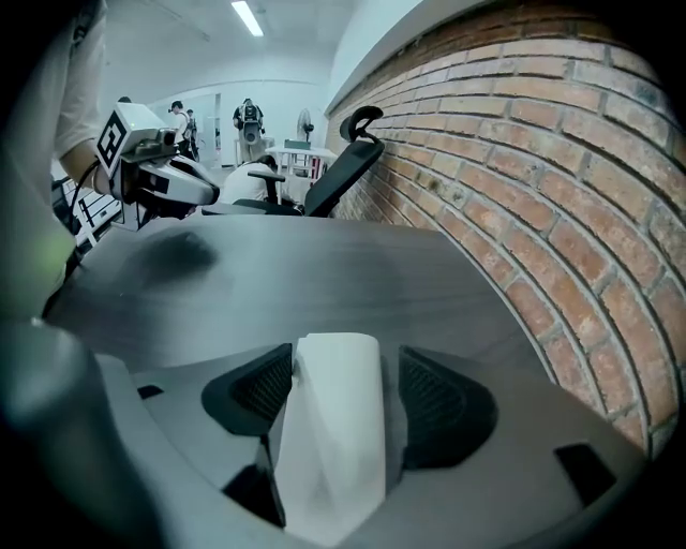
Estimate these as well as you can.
**Question:** Depth comparison between pixel x=280, y=181 and pixel x=352, y=194: which is farther?
**Answer:** Pixel x=352, y=194.

**Question:** distance camera pixel x=355, y=238
Answer in m.
**Answer:** 0.259 m.

**Question:** Pixel x=332, y=149 closer than pixel x=445, y=246?
**Answer:** No.

**Question:** Tell me how far into the scene pixel x=456, y=336 sits, measured from the camera. Answer in m.
**Answer:** 0.157 m.

**Question:** i need the depth for pixel x=268, y=284
Answer in m.
**Answer:** 0.161 m.

**Question:** How far is pixel x=445, y=246 from pixel x=268, y=284, in m?
**Answer:** 0.344 m.

